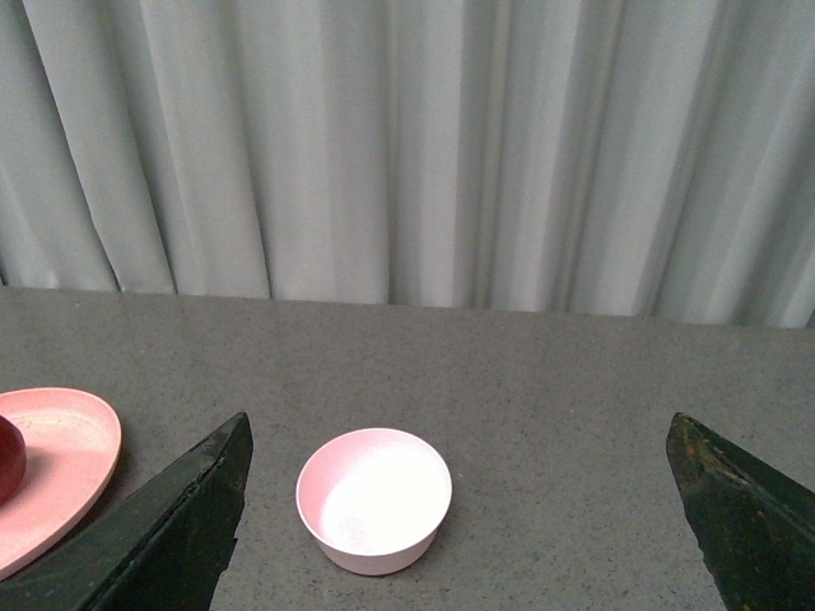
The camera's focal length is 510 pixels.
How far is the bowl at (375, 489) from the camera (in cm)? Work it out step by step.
True span ≈ 12.1 cm
Edges: (335, 438), (419, 557)
Span in pixels = √((419 − 335)² + (557 − 438)²) = 146 px
Distance from the camera = focal length × true span / span in pixels = 510 × 12.1 / 146 = 42.3 cm
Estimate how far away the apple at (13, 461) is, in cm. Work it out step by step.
True span ≈ 5.9 cm
Edges: (13, 424), (13, 493)
Span in pixels = 493 − 424 = 69 px
Distance from the camera = focal length × true span / span in pixels = 510 × 5.9 / 69 = 43.6 cm
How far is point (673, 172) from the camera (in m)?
0.62
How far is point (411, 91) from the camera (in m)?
0.61
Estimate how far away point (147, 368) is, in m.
0.60
